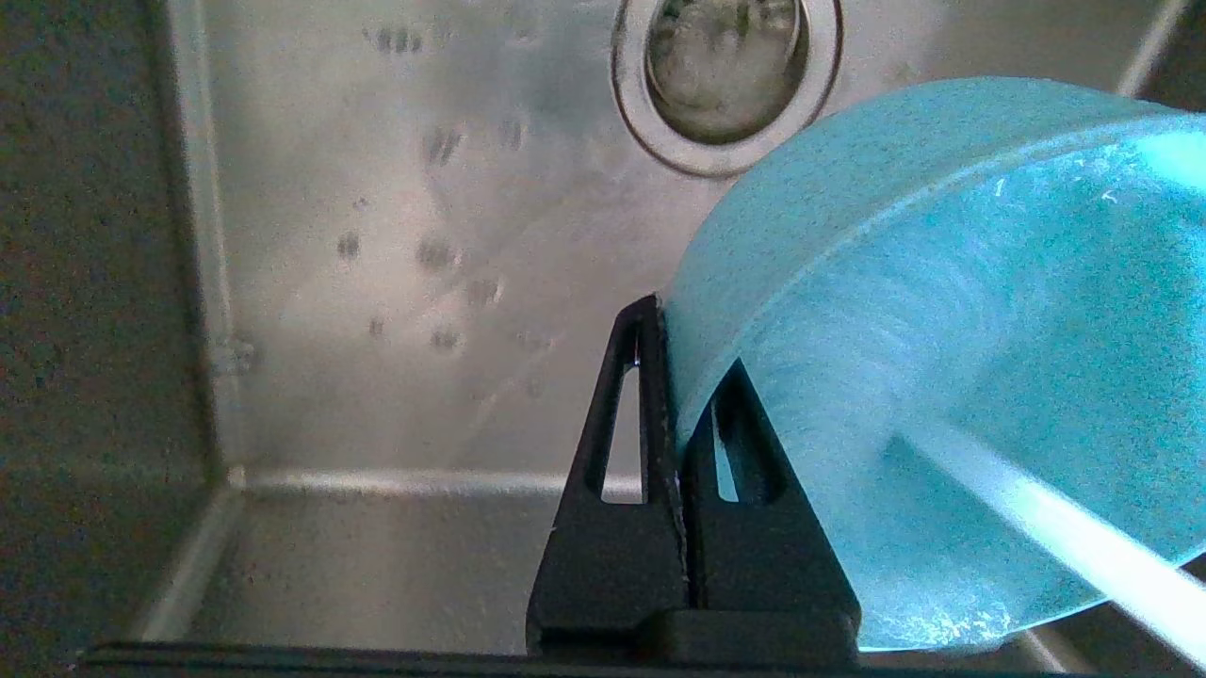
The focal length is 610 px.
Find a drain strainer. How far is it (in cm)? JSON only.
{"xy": [726, 62], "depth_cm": 29.7}
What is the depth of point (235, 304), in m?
0.298
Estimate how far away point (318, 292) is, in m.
0.305
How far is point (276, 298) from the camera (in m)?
0.302
